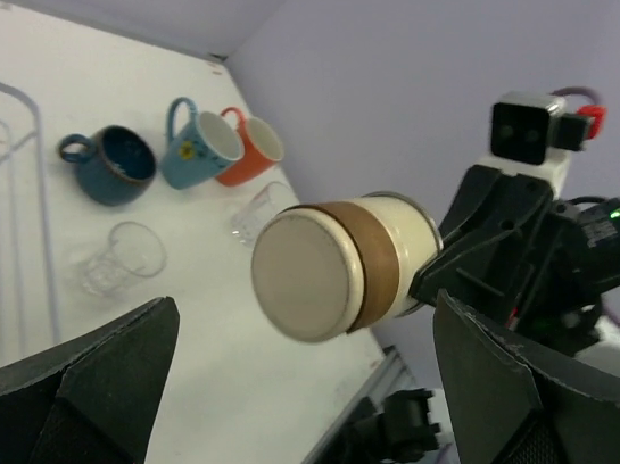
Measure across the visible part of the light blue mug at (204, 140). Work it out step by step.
True span ≈ 10.0 cm
Opposite edges: (198, 183), (208, 112)
Span in the image = √((208 - 198)² + (183 - 112)²) = 72 px
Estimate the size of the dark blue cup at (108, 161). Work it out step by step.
True span ≈ 9.1 cm
Opposite edges: (78, 182), (142, 140)
Span in the image = √((142 - 78)² + (182 - 140)²) = 77 px
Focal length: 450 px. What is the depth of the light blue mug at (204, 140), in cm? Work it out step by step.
Distance = focal length × true span / span in the image = 450 × 10.0 / 72 = 62.5 cm
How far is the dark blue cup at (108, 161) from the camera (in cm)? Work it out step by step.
Distance = focal length × true span / span in the image = 450 × 9.1 / 77 = 53.2 cm
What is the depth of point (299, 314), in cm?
21.1
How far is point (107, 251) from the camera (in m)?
0.500
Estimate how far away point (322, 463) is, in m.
0.606
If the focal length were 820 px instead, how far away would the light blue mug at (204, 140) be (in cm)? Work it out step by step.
Distance = focal length × true span / span in the image = 820 × 10.0 / 72 = 113.9 cm
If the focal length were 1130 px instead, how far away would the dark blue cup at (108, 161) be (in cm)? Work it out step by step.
Distance = focal length × true span / span in the image = 1130 × 9.1 / 77 = 133.5 cm
